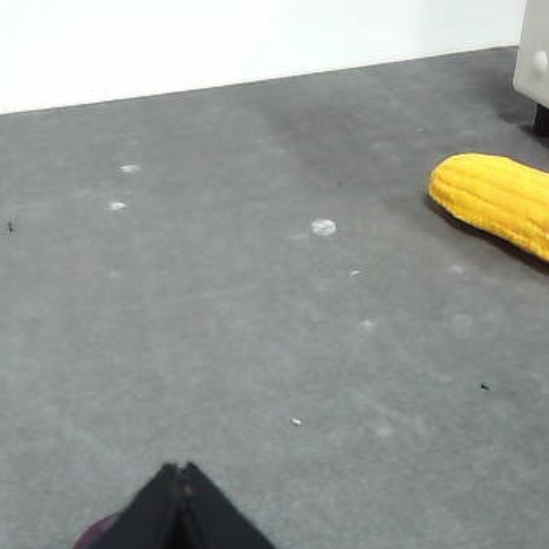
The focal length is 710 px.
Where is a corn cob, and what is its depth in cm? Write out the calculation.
Location: (532, 210)
Edge pixels: (520, 249), (546, 172)
Span in the image = √((546 - 520)² + (249 - 172)²) = 81 px
True span ≈ 4.5 cm
Depth = focal length · true span / span in the image = 710 · 4.5 / 81 = 39.4 cm
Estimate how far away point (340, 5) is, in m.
0.710
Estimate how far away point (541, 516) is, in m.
0.256
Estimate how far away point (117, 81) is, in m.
0.715
